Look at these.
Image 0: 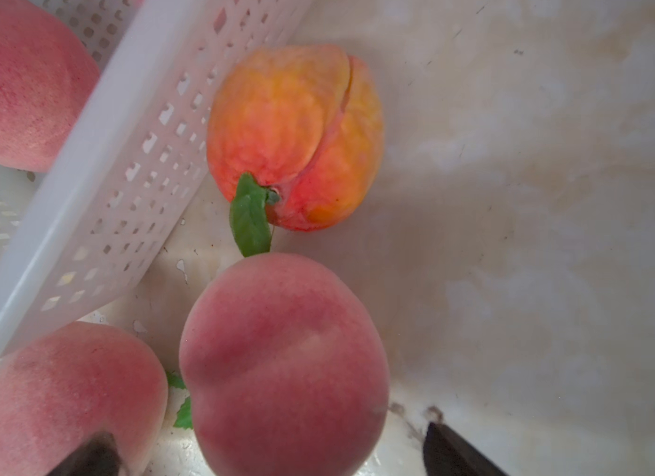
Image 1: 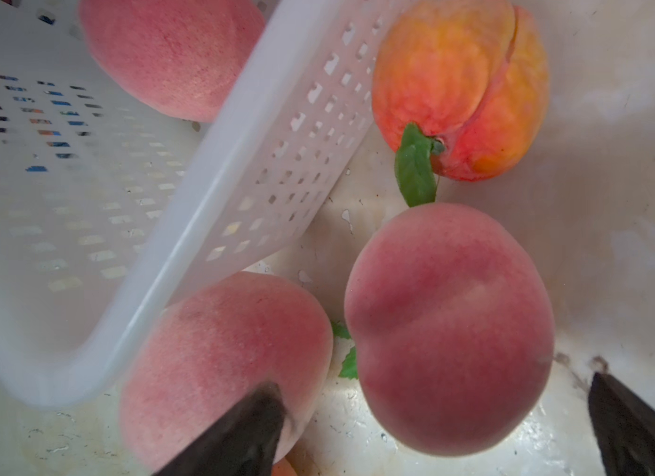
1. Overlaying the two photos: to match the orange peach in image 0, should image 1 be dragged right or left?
left
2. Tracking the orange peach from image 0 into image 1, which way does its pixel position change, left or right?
right
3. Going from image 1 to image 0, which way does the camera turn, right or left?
right
